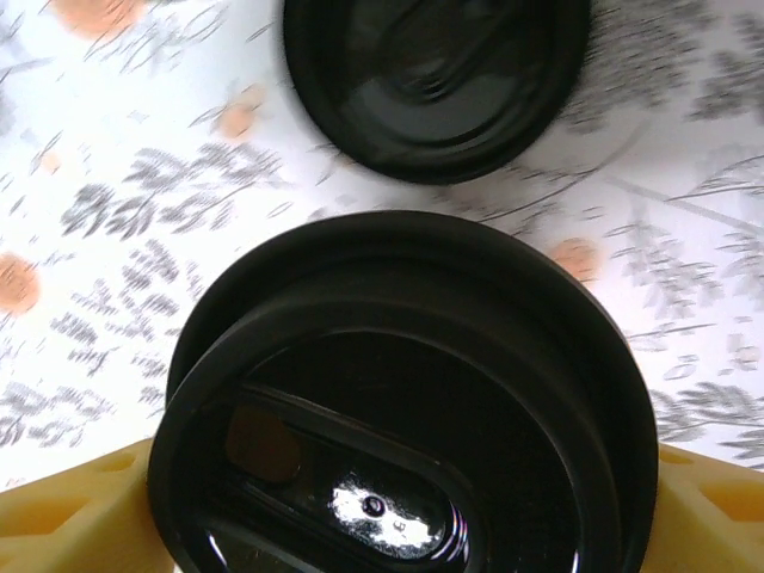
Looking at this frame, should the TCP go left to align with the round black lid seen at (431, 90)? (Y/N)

N

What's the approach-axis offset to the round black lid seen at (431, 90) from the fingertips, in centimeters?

9.3

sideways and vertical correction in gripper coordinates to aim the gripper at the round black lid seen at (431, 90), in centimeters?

right 1.4 and up 6.6

